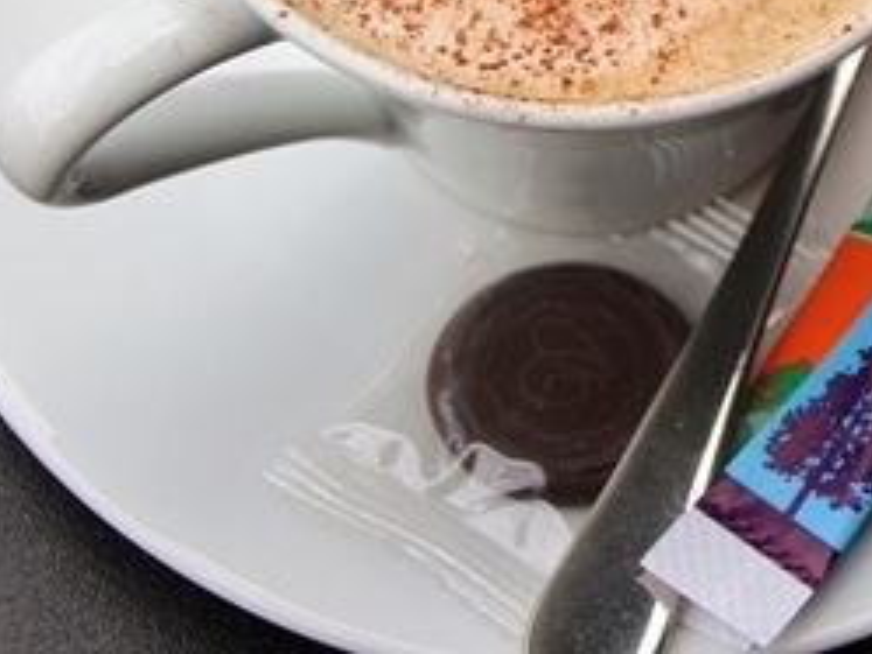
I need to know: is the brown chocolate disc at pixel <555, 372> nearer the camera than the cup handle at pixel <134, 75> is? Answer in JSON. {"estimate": false}
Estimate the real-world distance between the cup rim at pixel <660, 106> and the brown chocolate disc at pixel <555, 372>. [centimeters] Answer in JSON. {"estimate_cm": 6.0}
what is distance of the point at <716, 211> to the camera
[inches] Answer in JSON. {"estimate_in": 16.1}
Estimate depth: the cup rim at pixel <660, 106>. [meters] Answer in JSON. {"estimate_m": 0.345}
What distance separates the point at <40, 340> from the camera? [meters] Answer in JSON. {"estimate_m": 0.384}
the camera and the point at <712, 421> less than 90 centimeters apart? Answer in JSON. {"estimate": true}
